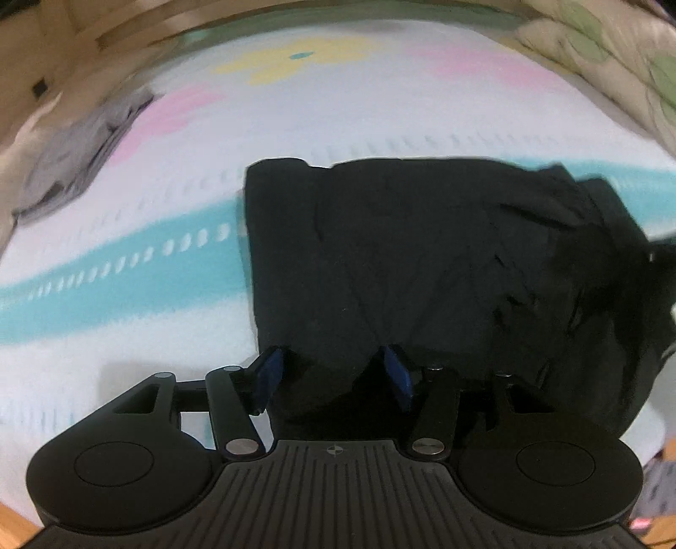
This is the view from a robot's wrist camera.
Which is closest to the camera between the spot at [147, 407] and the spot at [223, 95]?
spot at [147, 407]

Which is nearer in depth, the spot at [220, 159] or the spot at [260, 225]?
spot at [260, 225]

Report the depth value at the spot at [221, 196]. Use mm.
264

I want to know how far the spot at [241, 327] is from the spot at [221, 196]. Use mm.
137

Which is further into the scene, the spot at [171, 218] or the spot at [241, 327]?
spot at [171, 218]

